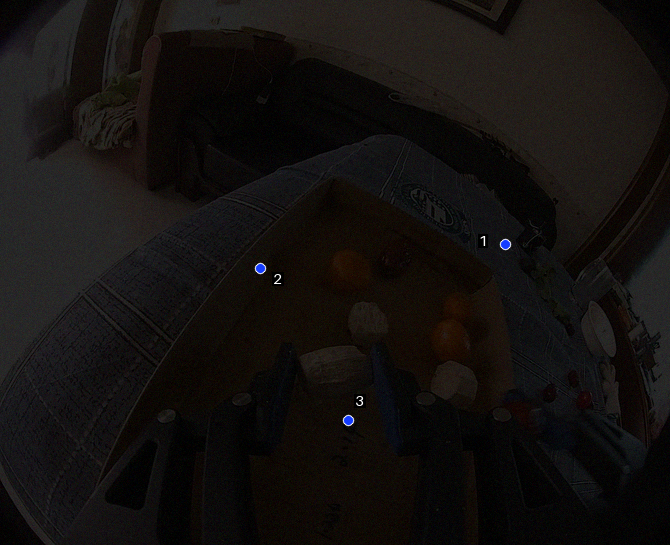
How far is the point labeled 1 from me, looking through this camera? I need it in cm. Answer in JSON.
{"value_cm": 43.0}

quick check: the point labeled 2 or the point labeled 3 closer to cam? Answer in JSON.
{"value": "point labeled 3"}

